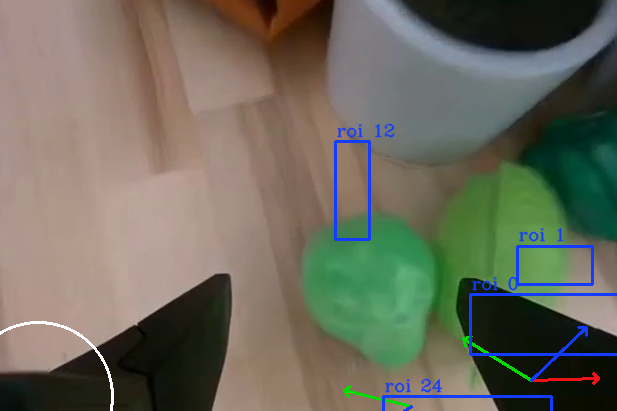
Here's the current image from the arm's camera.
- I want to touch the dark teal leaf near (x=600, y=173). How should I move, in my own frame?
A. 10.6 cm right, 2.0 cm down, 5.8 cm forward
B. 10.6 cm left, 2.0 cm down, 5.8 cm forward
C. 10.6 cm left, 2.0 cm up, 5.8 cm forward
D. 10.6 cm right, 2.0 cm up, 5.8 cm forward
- D
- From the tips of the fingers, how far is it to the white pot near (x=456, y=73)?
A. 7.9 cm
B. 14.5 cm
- A
